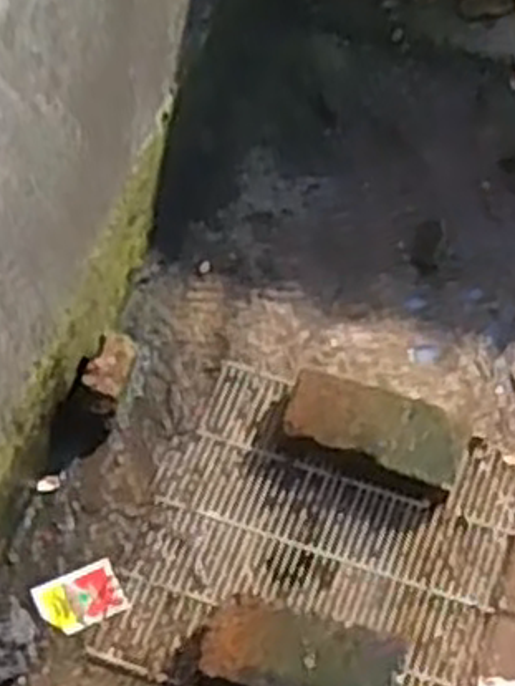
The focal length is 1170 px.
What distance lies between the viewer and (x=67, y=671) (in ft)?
4.611

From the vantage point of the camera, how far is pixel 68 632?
4.702ft

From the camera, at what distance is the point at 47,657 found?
4.639 feet

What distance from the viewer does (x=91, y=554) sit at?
1.496 metres

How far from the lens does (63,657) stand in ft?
4.643

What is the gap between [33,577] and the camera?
1471mm

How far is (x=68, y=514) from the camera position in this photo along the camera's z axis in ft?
4.981

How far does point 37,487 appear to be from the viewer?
1526mm

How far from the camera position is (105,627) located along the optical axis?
1.439 meters
